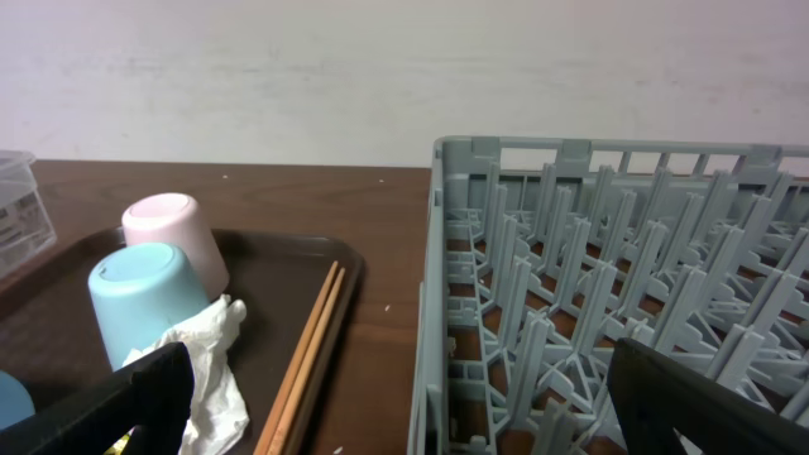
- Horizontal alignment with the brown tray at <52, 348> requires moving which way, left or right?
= left
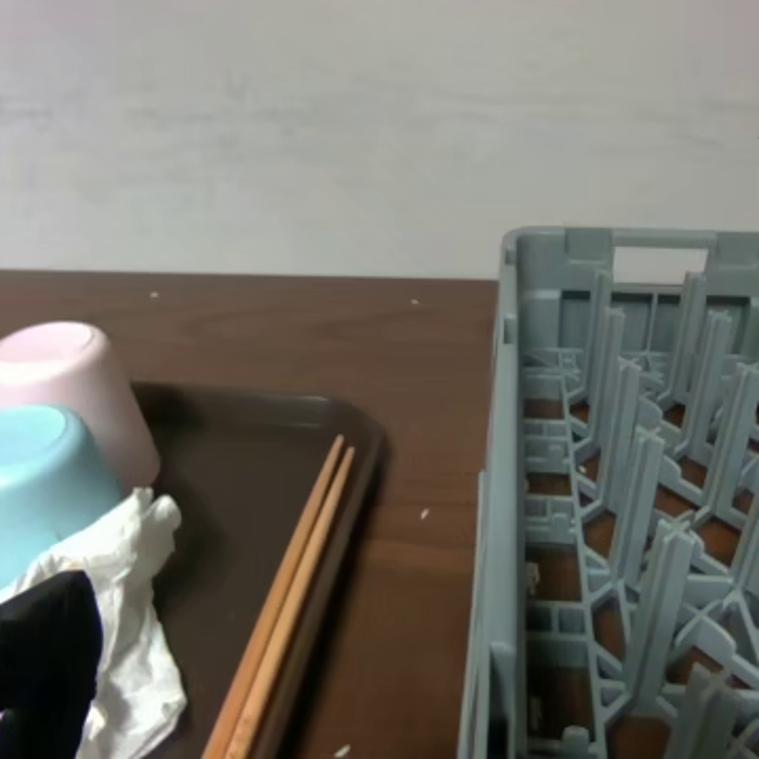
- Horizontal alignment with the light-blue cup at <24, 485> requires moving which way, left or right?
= left
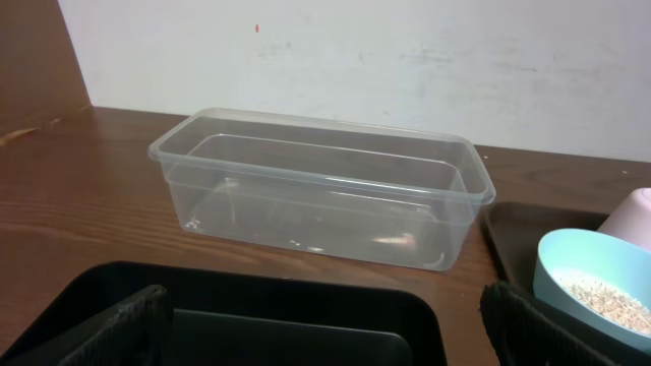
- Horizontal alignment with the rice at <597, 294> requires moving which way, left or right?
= right
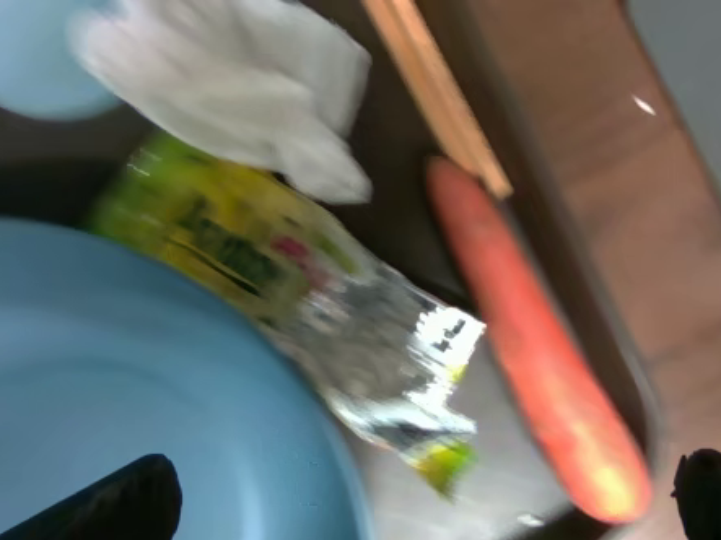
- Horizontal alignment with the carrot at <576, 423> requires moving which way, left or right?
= right
